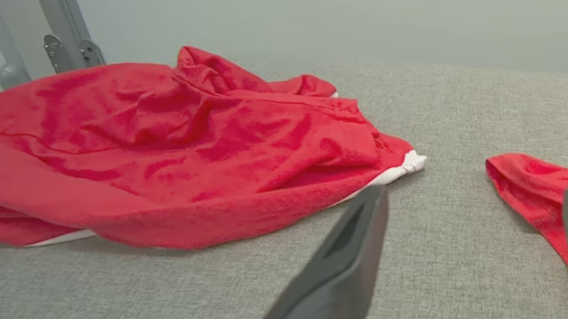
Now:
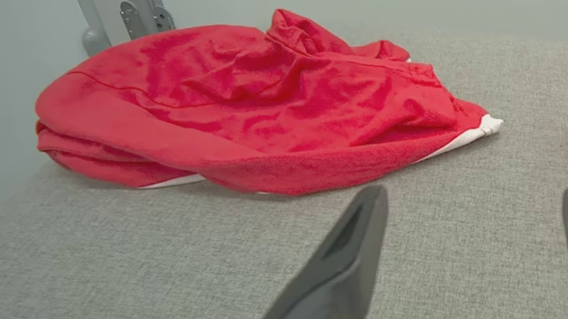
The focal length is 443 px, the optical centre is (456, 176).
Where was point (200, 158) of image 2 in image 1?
[86, 213]
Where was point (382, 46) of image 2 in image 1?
[304, 81]
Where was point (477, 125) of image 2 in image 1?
[399, 162]
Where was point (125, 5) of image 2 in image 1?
[48, 39]
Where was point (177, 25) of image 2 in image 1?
[102, 59]
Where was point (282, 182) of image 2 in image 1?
[180, 236]
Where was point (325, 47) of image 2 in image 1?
[237, 85]
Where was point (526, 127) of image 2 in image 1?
[453, 162]
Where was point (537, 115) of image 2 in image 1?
[465, 148]
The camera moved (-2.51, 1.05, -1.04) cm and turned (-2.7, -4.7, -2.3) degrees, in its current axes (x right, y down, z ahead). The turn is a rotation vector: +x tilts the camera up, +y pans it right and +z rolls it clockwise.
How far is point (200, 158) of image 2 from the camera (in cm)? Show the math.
Match in image 1: (86, 213)
Lens distortion: too large to triangulate
Depth ~ 23.1 cm
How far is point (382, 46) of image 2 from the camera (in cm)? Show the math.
Match in image 1: (304, 81)
Lens distortion: small
Without the rotation = (304, 81) rotated by (2.7, 4.7, 2.3) degrees = (346, 56)
Shift in x = 346 - 382 = -36 px
Pixels from centre = 346 - 456 = -110 px
Depth = (focal length * move right - pixels from centre * move ahead) / shift = (443 * (-2.51) - (-110) * (-1.04)) / (-36) = (-1111.93 - 114.4) / (-36) = -1226.33 / (-36) = 34.1 cm
